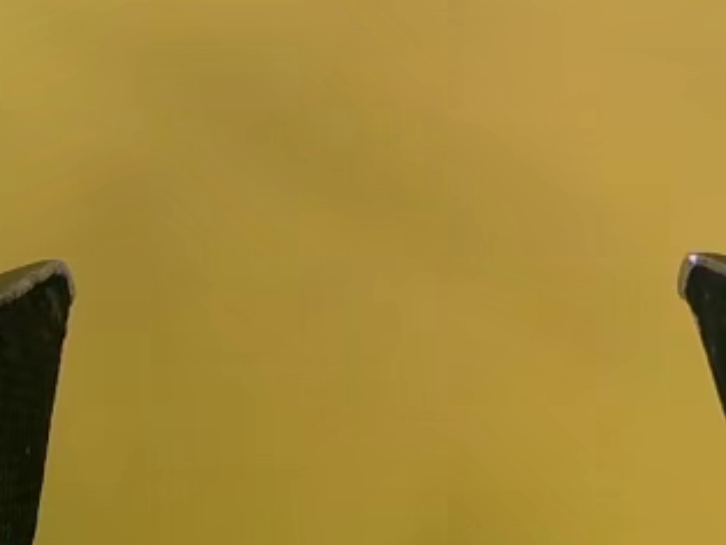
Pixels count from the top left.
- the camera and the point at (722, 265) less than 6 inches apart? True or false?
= True
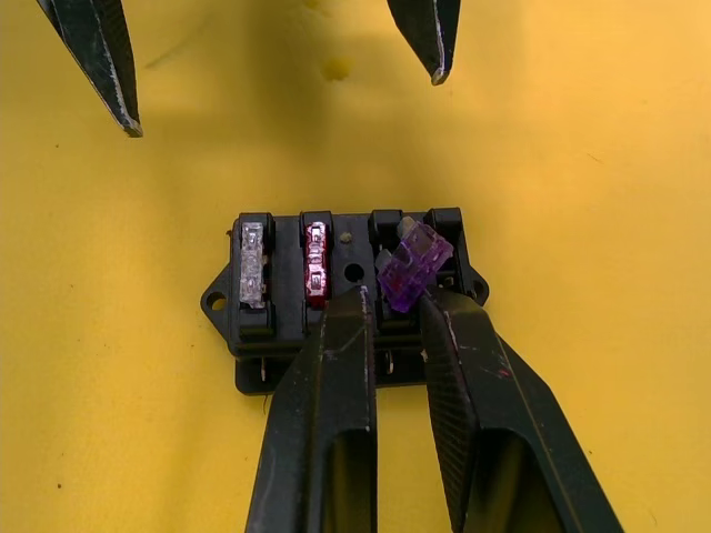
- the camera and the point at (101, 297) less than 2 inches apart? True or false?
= False
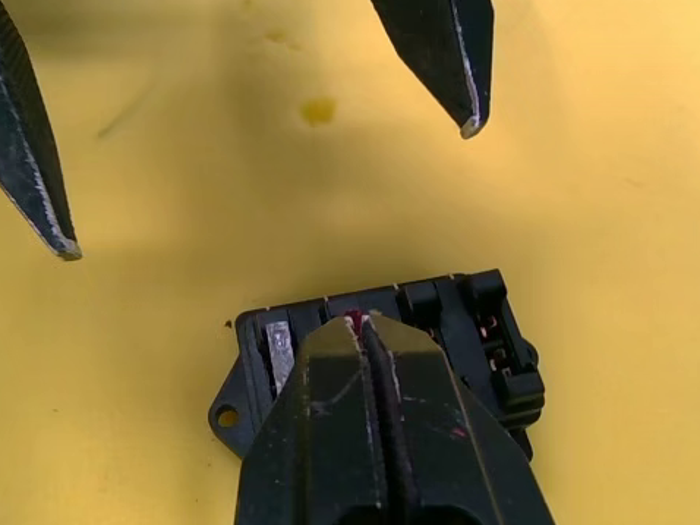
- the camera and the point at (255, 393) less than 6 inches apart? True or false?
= True
